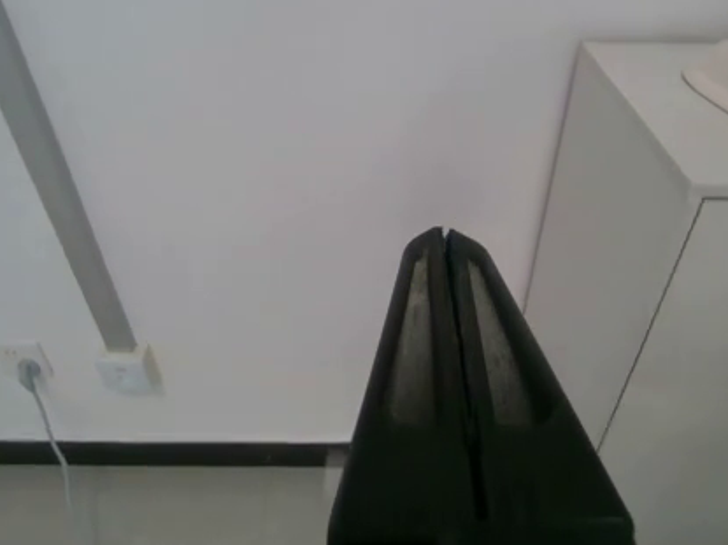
Prompt: depth of point (523, 88)
Response: ~55.7 centimeters

Prompt: Say the depth of point (400, 18).
Response: ~52.3 centimeters

Prompt: how far is it point (400, 18) to point (28, 158)
Response: ~39.7 centimeters

Prompt: point (225, 437) vs point (428, 219), which is further away
Response: point (225, 437)

Prompt: Could you check if point (97, 528) is closer to the camera than 160 centimeters? Return a boolean.
Response: true

Prompt: How far is point (28, 158) from where the picture was taken?
Response: ~59.2 centimeters

